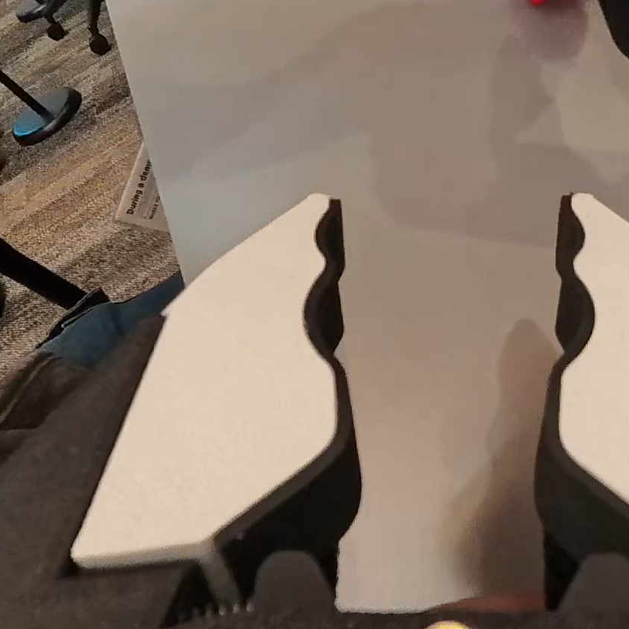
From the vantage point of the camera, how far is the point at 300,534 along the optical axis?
0.075 m

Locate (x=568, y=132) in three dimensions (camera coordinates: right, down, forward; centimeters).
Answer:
(9.6, -6.9, 20.5)

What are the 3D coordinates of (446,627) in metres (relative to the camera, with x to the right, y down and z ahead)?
(0.012, 0.026, 0.054)

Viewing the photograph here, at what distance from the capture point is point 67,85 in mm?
2165

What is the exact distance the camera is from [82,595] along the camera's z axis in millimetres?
67

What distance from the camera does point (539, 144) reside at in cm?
21.0

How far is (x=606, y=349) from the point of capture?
0.079 meters

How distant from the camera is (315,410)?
0.080 metres

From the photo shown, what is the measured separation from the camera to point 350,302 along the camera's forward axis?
0.220 m

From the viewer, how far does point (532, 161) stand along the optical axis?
20.7cm

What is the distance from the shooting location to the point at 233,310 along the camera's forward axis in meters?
0.098
